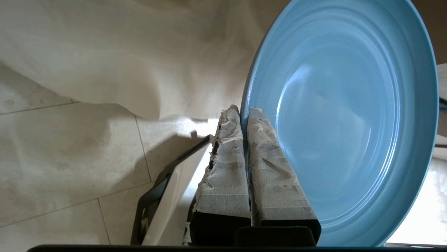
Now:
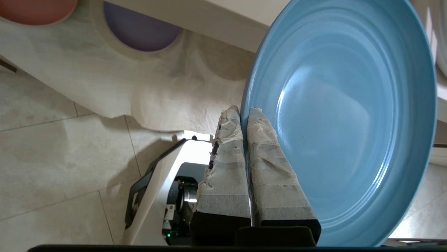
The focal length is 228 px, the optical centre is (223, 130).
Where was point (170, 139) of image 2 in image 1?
[189, 135]
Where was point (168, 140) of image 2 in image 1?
[186, 137]
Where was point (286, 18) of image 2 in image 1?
moved
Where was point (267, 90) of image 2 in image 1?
moved
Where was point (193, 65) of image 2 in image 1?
[238, 24]
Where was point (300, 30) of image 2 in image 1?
moved
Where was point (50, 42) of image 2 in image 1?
out of view
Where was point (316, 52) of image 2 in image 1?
moved
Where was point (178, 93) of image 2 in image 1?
[214, 67]
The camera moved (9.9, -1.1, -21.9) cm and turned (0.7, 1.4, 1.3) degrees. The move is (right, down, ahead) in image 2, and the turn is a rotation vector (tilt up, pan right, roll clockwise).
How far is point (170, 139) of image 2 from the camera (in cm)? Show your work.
In image 1: (189, 135)
Lens distortion: small
Corrected for the turn = (189, 135) rotated by (-0.7, -1.4, -1.3) degrees = (183, 139)
Parallax in x = 183 - 170 = 13 px
Pixels from centre = 183 - 223 = -40 px
Depth = (focal length * move right - pixels from centre * move ahead) / parallax = (228 * 9.9 - (-40) * (-21.9)) / 13 = (2257.2 - 876) / 13 = 1381.2 / 13 = 106.2 cm
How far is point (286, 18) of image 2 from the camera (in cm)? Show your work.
In image 1: it moved, so can't triangulate
Depth ~ 13.7 cm
